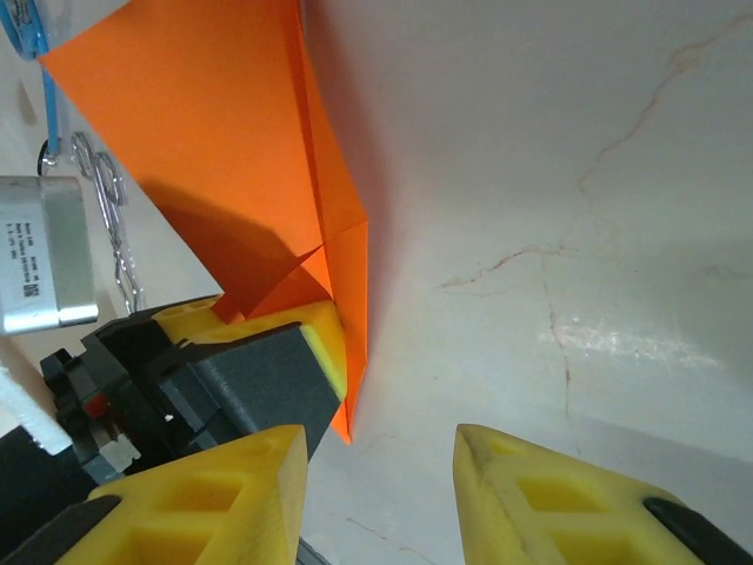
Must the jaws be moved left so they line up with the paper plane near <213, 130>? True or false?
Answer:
True.
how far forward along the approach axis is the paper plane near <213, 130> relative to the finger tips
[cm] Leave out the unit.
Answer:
9.1
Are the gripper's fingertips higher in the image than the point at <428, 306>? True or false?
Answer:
False.
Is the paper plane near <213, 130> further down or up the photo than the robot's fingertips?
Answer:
Up.
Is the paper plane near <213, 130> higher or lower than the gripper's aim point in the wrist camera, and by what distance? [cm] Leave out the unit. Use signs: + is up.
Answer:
4.9
